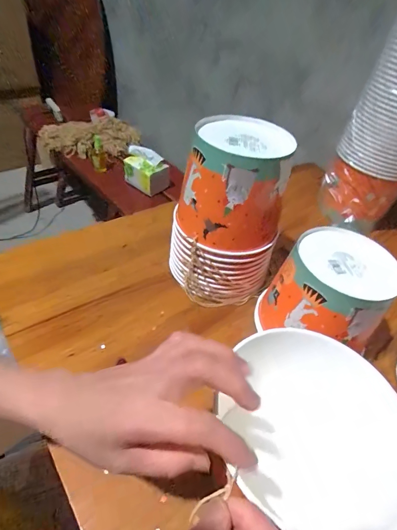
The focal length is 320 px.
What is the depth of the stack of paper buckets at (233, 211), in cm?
47.2
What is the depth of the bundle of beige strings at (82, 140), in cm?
124.6
